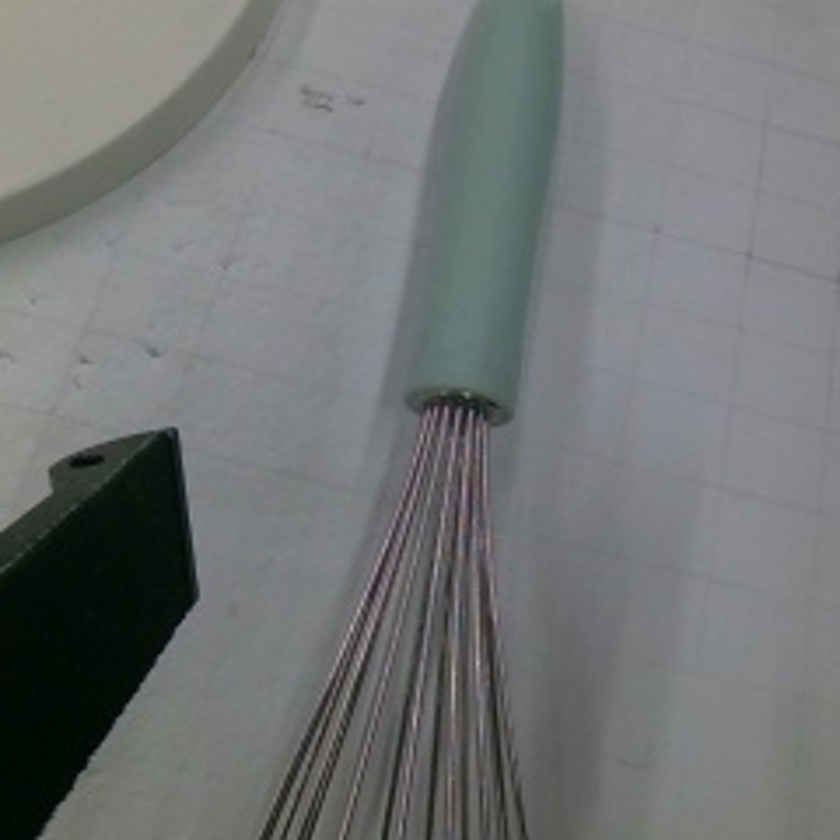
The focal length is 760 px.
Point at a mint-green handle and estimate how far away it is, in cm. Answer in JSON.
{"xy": [502, 96], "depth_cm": 16.5}
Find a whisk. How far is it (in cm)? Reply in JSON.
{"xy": [404, 771], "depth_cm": 14.6}
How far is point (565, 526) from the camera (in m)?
0.162
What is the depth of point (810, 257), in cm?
18.7
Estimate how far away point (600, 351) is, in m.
0.174
